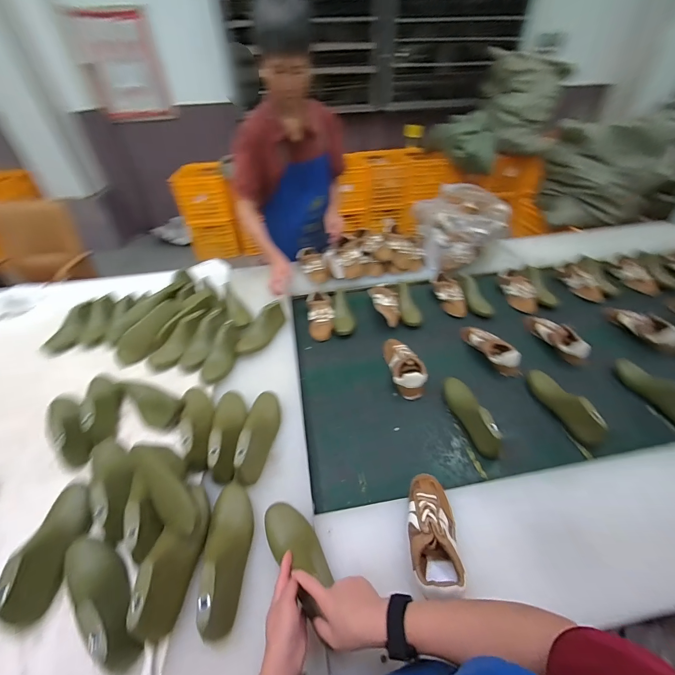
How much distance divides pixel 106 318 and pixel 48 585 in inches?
31.34

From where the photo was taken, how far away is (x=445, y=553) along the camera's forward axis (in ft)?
1.72

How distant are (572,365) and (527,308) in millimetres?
325

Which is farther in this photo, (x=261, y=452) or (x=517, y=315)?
(x=517, y=315)

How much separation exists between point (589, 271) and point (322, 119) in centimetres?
126.6

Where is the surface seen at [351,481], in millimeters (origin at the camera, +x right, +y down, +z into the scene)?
(33, 326, 716)

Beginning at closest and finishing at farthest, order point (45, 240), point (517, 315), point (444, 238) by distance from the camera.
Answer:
point (517, 315) < point (444, 238) < point (45, 240)

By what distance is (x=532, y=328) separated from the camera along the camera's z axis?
1.09 metres

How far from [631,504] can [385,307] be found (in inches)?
32.59

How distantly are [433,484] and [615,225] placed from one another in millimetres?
2050

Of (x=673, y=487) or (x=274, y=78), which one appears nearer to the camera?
(x=673, y=487)

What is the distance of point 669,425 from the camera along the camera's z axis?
2.708 feet

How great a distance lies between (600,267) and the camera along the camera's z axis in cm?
139.7

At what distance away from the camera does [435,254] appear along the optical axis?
52.77 inches

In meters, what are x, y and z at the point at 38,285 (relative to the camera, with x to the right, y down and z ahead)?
(-1.194, -0.205, 1.296)

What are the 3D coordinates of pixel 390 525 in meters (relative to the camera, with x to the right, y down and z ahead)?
(0.101, 0.357, 0.603)

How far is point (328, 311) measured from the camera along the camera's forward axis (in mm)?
1145

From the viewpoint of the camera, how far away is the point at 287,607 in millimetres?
430

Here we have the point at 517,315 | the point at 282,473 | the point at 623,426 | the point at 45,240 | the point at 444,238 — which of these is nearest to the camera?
the point at 282,473

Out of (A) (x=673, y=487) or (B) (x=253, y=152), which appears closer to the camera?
(A) (x=673, y=487)

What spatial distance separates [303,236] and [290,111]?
1.408 ft

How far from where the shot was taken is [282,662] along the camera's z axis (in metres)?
0.38

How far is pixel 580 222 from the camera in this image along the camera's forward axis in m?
1.80
